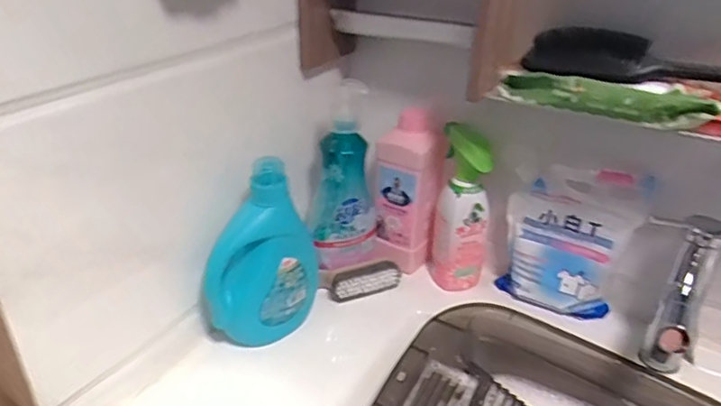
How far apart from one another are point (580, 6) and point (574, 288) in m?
0.363

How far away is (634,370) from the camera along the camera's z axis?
0.680 metres

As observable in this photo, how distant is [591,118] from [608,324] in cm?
34.5

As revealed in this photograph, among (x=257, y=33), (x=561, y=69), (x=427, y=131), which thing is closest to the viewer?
(x=561, y=69)

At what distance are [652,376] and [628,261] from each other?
0.147m

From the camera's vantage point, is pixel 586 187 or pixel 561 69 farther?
pixel 586 187

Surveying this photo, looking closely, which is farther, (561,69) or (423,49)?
(423,49)

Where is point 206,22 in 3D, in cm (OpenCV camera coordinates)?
(-16.5, -19.4, 60.9)

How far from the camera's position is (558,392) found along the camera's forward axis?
2.352 ft

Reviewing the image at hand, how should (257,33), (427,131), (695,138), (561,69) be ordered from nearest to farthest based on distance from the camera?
(695,138)
(561,69)
(257,33)
(427,131)

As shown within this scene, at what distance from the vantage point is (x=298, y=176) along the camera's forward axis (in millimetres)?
834

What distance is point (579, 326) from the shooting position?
789 mm

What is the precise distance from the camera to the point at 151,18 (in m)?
0.552

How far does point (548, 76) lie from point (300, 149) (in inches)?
14.53

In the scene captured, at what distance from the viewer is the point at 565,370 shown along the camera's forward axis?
0.718 metres

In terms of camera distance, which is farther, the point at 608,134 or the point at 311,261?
the point at 311,261

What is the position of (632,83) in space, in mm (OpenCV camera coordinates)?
(276, -121, 574)

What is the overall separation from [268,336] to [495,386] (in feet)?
0.928

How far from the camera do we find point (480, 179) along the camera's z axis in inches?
30.79

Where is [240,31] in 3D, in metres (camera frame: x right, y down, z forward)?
(-0.144, -0.205, 0.676)

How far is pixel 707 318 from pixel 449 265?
336 mm

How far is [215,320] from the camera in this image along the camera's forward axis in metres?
0.690

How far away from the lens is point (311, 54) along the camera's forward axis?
30.22 inches
